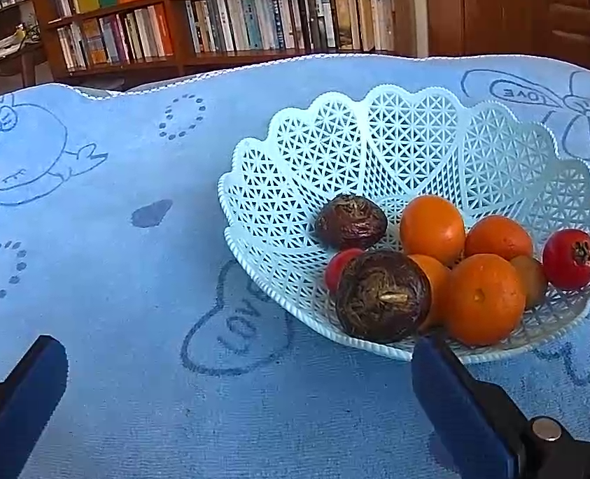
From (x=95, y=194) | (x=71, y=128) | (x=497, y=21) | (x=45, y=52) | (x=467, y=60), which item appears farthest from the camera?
(x=45, y=52)

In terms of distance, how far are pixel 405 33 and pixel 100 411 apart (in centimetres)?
136.3

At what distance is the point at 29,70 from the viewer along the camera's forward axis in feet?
5.362

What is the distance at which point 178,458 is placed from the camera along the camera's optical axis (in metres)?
0.162

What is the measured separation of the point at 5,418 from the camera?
0.064 m

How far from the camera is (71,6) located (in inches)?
61.22

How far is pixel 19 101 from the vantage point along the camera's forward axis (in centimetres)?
34.9

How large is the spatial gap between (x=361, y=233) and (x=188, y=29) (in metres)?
1.487

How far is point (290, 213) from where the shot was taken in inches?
10.32

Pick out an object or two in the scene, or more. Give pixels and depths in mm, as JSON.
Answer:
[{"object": "basket", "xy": [416, 152], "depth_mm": 297}, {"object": "blue cloth", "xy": [115, 308], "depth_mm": 233}]

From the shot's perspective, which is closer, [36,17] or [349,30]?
[349,30]

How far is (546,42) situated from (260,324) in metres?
1.420

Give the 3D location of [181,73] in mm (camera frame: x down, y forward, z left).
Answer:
(-634, 1508, 419)

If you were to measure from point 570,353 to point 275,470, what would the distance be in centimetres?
15.5

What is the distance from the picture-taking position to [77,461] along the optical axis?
0.517 feet

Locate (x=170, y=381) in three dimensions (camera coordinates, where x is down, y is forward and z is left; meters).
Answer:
(0.070, 0.195, 0.059)

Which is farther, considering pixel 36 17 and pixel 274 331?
pixel 36 17

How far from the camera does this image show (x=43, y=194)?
33.7 centimetres
